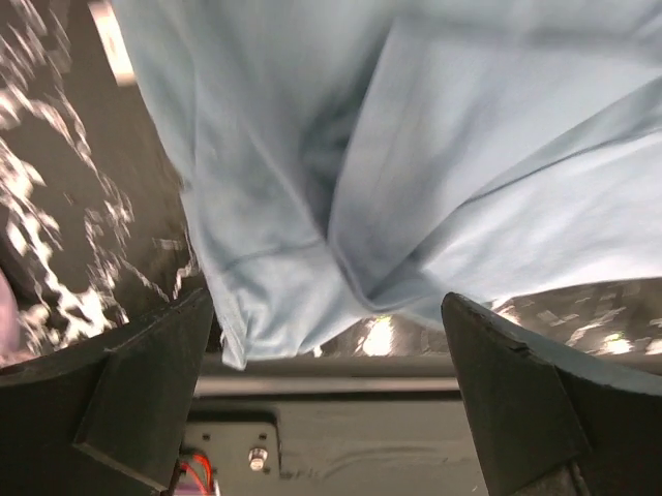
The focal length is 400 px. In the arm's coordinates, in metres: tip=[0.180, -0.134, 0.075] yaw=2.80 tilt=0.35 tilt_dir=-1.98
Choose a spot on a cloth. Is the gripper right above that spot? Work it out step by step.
Cloth: at (380, 155)
Spot straight below the gripper: (325, 232)
Gap right in the image ≈ 0.022 m
Gap up in the image ≈ 0.042 m
Image right, in the arm's axes = (cos(yaw), sin(yaw)) = (cos(2.80), sin(2.80)) = (-0.942, 0.335)
Image up, in the arm's axes = (-sin(yaw), cos(yaw)) = (-0.335, -0.942)
Move = gap right · image right + gap up · image up = 0.022 · (-0.942, 0.335) + 0.042 · (-0.335, -0.942) = (-0.035, -0.032) m
New position = tip + move = (0.180, -0.134) + (-0.035, -0.032) = (0.145, -0.166) m
Length of the move = √((-0.035)² + (-0.032)²) = 0.047 m
Lined up (within 0.02 m)? 0.047 ≥ 0.02, so no
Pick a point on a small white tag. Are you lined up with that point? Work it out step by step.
Small white tag: at (116, 49)
Spot straight below the gripper: (325, 232)
Gap right in the image ≈ -0.092 m
Gap up in the image ≈ 0.080 m
Image right, in the arm's axes = (cos(yaw), sin(yaw)) = (cos(2.80), sin(2.80)) = (-0.942, 0.335)
Image up, in the arm's axes = (-sin(yaw), cos(yaw)) = (-0.335, -0.942)
Move = gap right · image right + gap up · image up = -0.092 · (-0.942, 0.335) + 0.080 · (-0.335, -0.942) = (0.060, -0.106) m
New position = tip + move = (0.180, -0.134) + (0.060, -0.106) = (0.240, -0.240) m
Length of the move = √(0.060² + (-0.106)²) = 0.122 m
Lined up (within 0.02 m)? 0.122 ≥ 0.02, so no
